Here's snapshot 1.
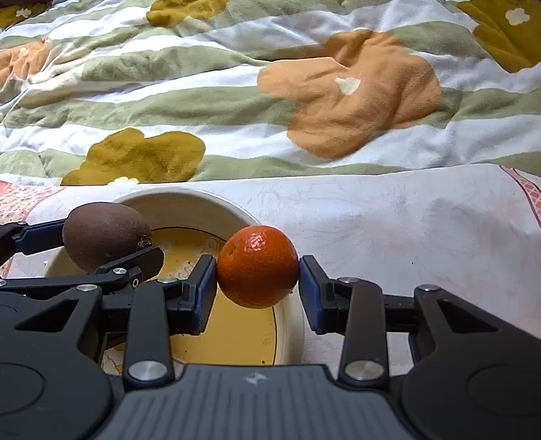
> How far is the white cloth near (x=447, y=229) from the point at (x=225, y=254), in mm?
158
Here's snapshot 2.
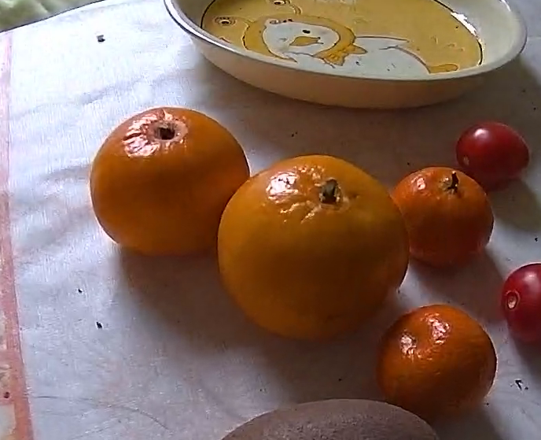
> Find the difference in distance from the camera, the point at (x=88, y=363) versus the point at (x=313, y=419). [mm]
46
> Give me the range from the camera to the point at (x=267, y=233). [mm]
172
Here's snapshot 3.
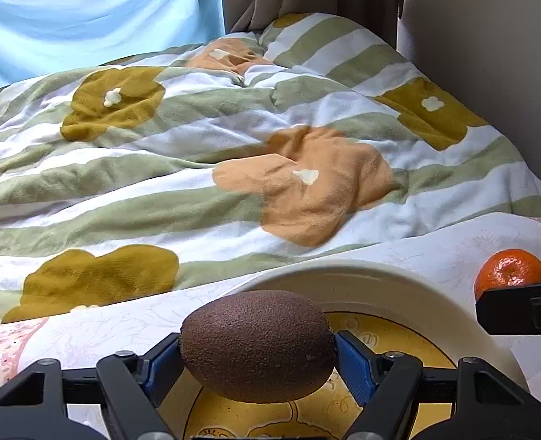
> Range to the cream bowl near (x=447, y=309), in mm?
173
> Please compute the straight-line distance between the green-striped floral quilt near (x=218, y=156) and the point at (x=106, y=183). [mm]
202
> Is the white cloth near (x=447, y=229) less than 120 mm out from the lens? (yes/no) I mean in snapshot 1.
no
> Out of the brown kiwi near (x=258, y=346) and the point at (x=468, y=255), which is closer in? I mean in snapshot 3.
brown kiwi near (x=258, y=346)
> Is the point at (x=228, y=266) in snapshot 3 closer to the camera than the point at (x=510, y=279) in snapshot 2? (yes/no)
no
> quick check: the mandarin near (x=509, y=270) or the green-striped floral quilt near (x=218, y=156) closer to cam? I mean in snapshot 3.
mandarin
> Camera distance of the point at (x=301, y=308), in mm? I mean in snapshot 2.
172
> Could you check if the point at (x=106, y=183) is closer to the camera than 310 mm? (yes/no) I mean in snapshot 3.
no
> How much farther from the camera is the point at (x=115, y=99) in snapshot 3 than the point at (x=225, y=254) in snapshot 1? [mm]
550
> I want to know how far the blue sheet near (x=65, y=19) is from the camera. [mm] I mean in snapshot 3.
959
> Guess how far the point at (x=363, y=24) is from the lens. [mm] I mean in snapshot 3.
1105
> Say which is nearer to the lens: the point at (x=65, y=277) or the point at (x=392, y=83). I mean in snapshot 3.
point at (x=65, y=277)
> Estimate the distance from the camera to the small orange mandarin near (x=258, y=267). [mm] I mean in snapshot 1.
133
